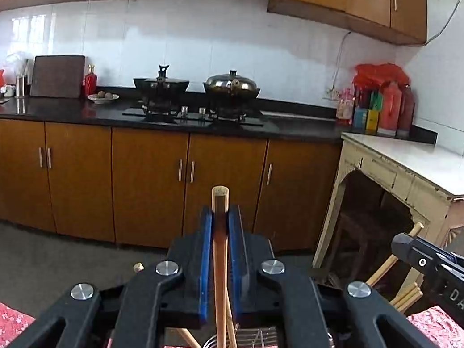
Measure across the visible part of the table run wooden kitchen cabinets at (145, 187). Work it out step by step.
True size ~ 35.9 cm
Edge pixels: (112, 185), (185, 190)
Apparent size = sqrt((185 - 112)**2 + (190 - 185)**2) = 73 px
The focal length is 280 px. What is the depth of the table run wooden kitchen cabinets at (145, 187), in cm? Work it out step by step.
Distance = focal length * true size / apparent size = 280 * 35.9 / 73 = 137.7 cm
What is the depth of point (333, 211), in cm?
130.7
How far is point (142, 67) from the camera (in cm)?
165.2
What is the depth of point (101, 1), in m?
1.51
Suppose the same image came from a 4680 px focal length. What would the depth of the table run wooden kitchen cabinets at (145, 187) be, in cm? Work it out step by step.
Distance = focal length * true size / apparent size = 4680 * 35.9 / 73 = 2301.5 cm
